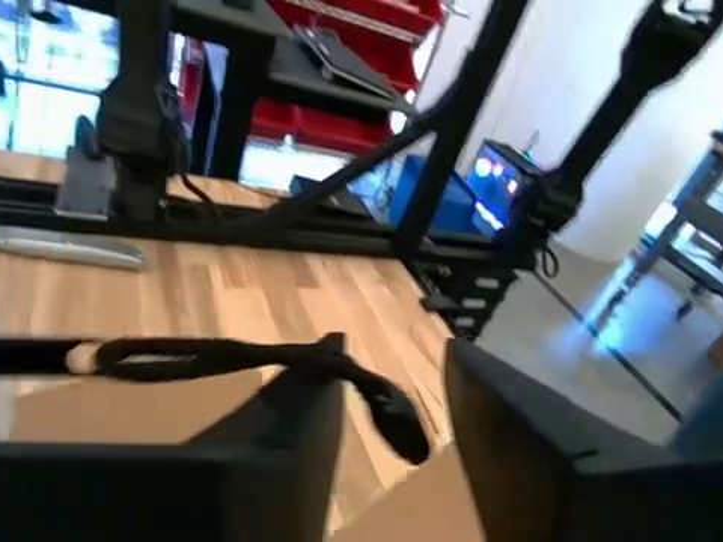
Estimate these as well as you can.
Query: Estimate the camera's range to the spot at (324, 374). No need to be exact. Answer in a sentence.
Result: It's 85 mm away.
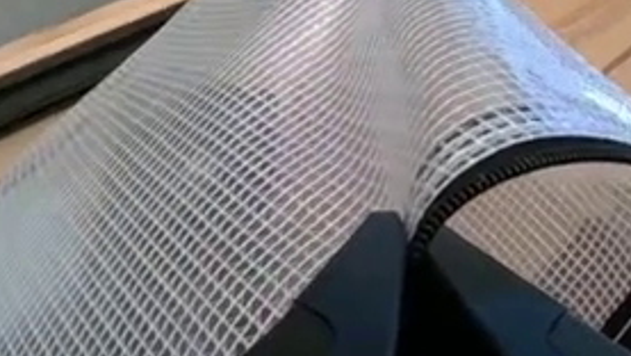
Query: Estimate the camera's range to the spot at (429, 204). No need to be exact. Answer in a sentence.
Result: It's 96 mm away.
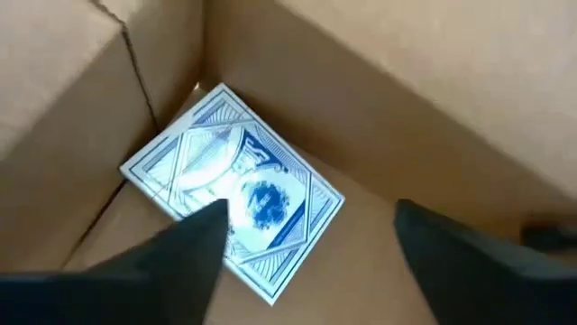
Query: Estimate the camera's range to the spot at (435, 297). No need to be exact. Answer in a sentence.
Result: It's 83 mm away.
